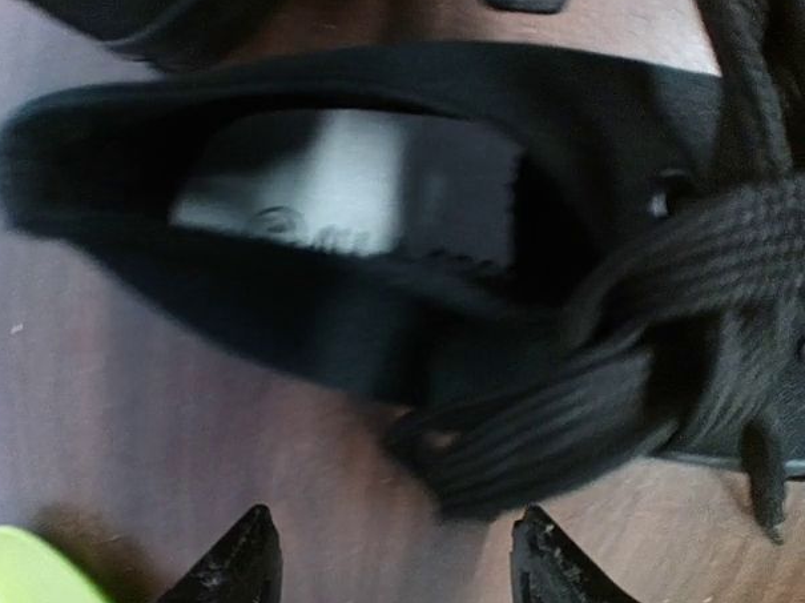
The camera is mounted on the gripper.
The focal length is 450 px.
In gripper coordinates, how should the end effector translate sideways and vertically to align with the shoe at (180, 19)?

Move 57 mm to the left and 115 mm up.

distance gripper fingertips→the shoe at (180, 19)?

It measures 139 mm.

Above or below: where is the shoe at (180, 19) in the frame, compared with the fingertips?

The shoe at (180, 19) appears above the fingertips in the frame.

